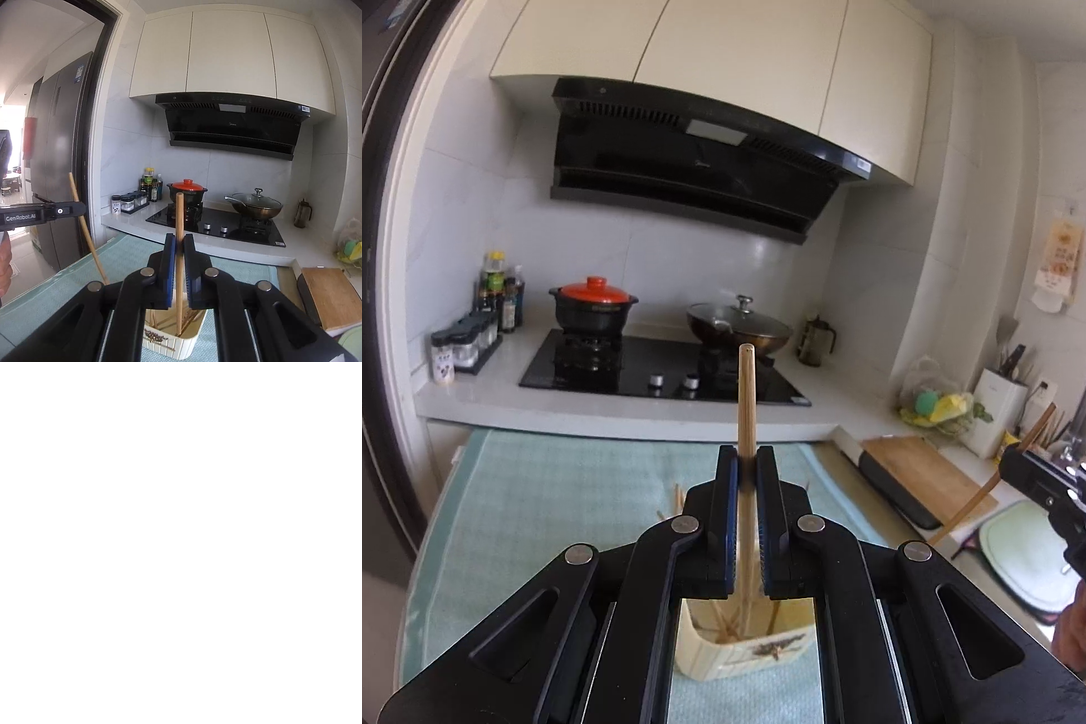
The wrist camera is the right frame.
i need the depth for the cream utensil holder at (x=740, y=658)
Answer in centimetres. approx. 24.8 centimetres
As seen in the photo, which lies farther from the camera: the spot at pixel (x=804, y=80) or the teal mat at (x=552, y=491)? the spot at pixel (x=804, y=80)
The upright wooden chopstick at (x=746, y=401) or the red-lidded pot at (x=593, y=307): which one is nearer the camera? the upright wooden chopstick
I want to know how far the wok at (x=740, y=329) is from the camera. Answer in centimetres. approx. 89.1 centimetres
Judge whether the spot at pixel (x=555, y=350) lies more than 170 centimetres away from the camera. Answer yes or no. no
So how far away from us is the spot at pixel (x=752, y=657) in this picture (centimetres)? approx. 25.3 centimetres
